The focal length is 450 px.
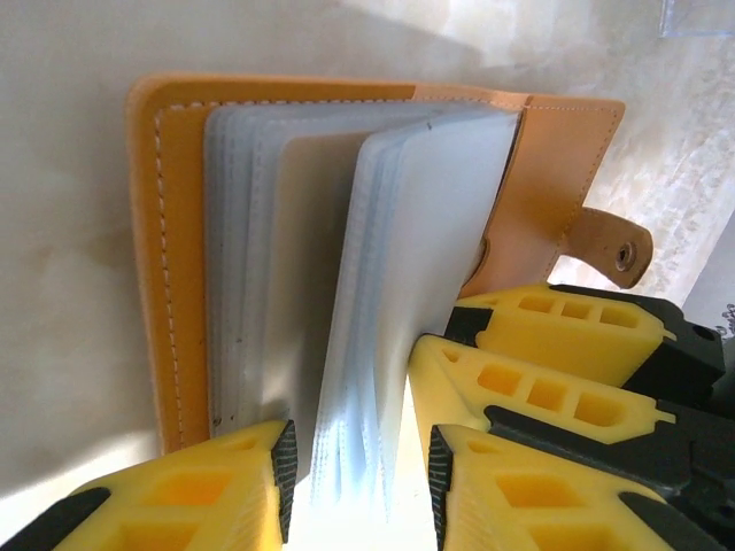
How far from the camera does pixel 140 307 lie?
0.081 m

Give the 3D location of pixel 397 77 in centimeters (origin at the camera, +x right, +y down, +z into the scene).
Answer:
(0.8, -4.4, 9.8)

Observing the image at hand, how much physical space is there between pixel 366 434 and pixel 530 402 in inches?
1.59

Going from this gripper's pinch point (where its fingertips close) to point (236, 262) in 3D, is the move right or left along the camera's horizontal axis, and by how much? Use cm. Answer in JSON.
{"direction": "left", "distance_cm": 2.1}

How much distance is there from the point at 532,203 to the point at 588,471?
3.81 inches

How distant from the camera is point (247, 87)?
0.230 ft

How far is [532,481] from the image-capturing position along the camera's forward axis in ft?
0.231

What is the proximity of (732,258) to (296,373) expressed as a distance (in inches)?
26.84

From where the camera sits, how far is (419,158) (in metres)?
0.079

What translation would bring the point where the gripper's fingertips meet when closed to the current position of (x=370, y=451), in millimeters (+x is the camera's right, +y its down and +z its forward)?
(2, 7, 13)

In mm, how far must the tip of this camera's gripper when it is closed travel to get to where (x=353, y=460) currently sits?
15

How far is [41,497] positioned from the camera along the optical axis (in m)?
0.084

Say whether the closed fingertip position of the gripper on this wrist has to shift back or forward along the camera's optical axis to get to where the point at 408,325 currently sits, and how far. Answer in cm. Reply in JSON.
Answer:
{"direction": "forward", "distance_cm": 2.0}

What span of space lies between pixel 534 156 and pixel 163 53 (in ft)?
0.348

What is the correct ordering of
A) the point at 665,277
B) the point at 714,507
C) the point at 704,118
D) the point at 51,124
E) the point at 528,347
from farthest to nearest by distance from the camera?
the point at 665,277, the point at 704,118, the point at 528,347, the point at 714,507, the point at 51,124

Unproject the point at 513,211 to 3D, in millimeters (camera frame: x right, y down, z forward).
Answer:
(48, -21, 142)

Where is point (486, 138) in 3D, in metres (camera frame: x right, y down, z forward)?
(0.027, -0.030, 0.097)

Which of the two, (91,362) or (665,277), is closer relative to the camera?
(91,362)

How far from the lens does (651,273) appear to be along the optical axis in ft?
1.175

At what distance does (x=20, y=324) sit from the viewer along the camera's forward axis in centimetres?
6.9

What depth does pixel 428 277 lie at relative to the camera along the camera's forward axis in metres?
0.110

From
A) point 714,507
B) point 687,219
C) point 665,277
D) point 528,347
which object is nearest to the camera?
point 714,507

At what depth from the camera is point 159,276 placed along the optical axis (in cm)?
7.4

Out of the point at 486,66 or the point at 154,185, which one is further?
the point at 486,66

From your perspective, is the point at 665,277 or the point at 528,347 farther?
the point at 665,277

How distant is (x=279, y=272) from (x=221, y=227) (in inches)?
0.47

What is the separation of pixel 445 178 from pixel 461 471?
0.179 feet
